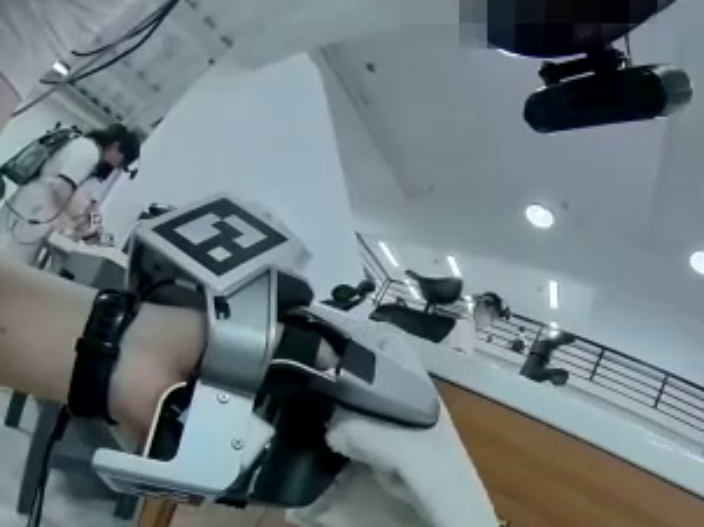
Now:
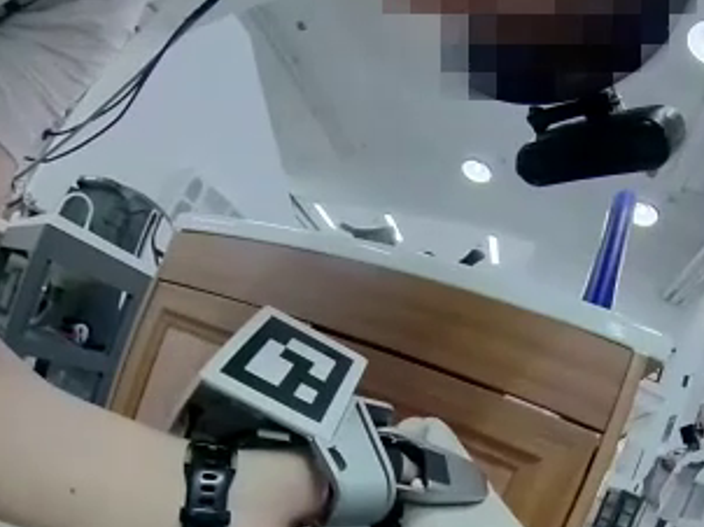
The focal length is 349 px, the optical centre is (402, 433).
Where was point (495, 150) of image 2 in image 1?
[557, 195]
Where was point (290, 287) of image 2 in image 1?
hidden
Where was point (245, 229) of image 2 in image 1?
hidden
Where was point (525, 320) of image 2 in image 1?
[664, 492]
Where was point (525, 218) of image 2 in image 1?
[587, 261]
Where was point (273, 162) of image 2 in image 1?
[341, 198]
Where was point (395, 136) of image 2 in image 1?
[460, 177]
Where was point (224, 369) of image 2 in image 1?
moved
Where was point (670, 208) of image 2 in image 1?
out of view
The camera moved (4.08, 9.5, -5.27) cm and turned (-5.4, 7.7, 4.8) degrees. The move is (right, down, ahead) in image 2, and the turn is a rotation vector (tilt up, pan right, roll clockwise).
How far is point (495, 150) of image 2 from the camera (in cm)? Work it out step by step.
Same point in image 1: (557, 195)
Lens distortion: too large to triangulate
Depth by eye ≈ 360.9 cm
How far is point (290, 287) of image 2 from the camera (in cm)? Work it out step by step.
Same point in image 1: hidden, so can't triangulate
Depth by eye ≈ 32.1 cm
